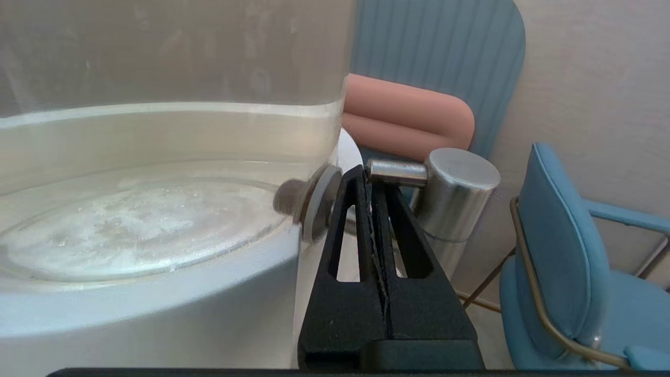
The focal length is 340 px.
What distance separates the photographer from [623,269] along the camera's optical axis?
3.546 ft

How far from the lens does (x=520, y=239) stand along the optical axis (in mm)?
864

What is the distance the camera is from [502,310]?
3.300ft

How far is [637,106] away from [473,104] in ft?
1.34

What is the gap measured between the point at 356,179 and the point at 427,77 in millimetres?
987

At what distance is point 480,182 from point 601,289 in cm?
60.0

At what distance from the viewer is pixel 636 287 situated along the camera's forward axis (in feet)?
3.23

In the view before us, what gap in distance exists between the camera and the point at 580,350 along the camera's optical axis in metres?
0.59

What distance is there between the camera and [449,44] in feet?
3.10

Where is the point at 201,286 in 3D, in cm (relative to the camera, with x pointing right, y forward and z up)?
(-4.1, 10.5, -2.8)

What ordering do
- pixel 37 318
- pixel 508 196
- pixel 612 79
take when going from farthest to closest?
1. pixel 508 196
2. pixel 612 79
3. pixel 37 318

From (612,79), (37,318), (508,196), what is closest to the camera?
(37,318)

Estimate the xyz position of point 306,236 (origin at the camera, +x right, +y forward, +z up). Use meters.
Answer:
(-0.011, 0.128, -0.016)

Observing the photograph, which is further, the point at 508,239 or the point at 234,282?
the point at 508,239

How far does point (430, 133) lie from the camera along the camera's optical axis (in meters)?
1.06

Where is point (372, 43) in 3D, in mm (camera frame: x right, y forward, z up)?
(110, 1007, 446)

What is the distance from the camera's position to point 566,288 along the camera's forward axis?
1.989ft

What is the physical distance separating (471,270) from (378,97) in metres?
0.77

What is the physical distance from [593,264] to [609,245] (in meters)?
0.67

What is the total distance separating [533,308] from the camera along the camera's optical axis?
2.403 feet

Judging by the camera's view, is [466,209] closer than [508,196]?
Yes

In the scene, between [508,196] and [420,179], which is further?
[508,196]

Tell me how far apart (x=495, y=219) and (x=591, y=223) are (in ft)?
2.04
